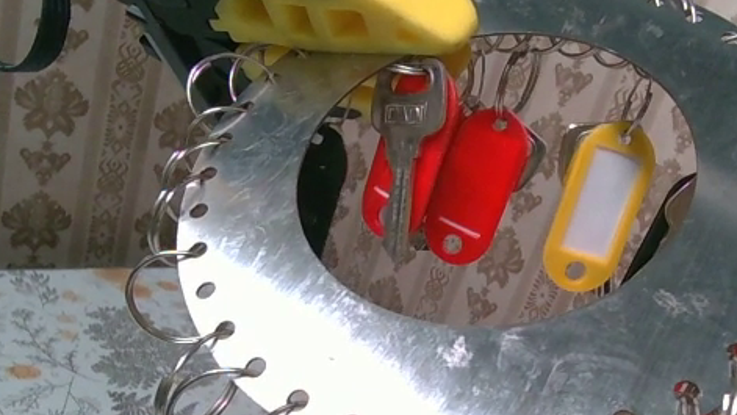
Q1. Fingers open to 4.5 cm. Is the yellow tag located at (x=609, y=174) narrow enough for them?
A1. yes

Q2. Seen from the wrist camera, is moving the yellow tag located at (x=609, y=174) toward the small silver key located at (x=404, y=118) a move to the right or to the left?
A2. left

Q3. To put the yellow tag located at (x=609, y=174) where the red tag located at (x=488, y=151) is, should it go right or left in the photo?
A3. left

